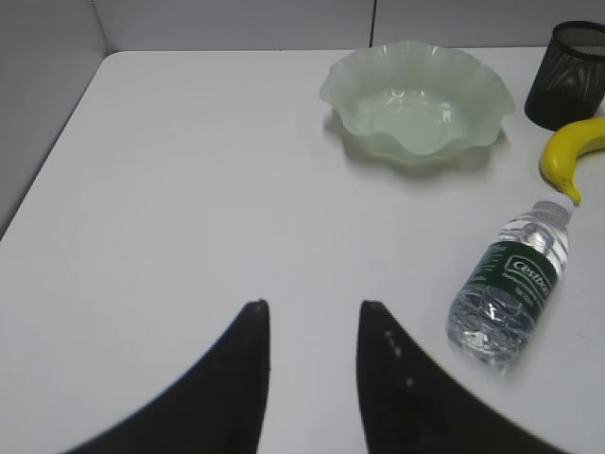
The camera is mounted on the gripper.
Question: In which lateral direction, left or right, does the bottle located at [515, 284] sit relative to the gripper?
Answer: Right, I think.

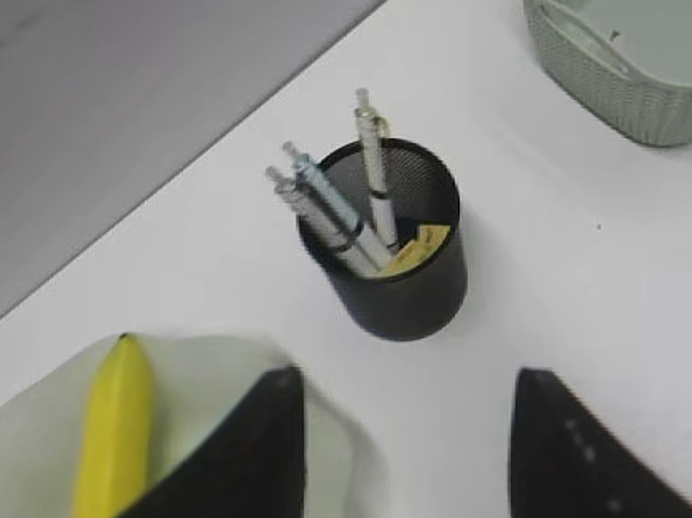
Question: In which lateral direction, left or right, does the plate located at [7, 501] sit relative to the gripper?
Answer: Left, I think.

